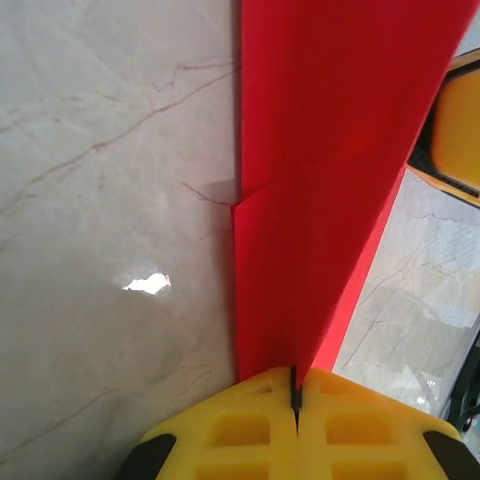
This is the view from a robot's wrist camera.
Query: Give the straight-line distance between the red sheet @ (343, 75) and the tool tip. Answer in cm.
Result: Something like 6.9 centimetres.
